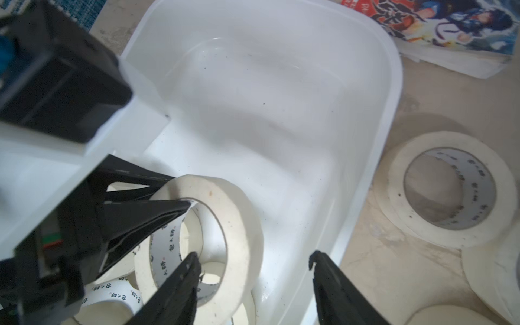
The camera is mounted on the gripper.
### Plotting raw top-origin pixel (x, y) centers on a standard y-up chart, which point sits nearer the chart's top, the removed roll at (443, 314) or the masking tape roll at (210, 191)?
the removed roll

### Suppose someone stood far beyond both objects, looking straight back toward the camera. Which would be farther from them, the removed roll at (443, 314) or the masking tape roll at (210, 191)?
the masking tape roll

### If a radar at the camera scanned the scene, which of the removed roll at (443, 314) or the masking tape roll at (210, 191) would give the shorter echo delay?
the masking tape roll

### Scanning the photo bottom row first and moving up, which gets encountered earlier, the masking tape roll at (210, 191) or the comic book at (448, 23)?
the masking tape roll

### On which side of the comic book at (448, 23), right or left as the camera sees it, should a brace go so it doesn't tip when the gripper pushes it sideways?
right

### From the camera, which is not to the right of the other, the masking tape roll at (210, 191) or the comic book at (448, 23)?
the masking tape roll

